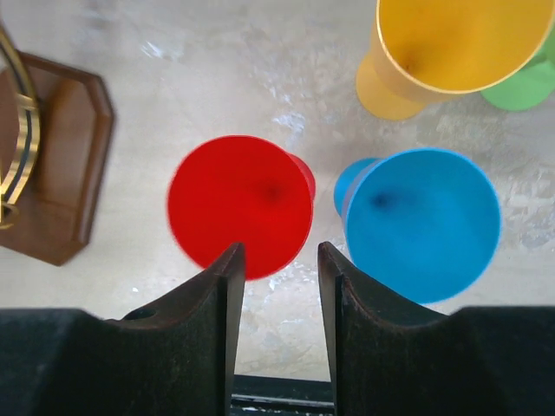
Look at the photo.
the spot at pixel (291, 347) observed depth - 381 mm
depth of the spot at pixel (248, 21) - 330 mm
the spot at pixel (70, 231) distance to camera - 372 mm
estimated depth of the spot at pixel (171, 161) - 361 mm
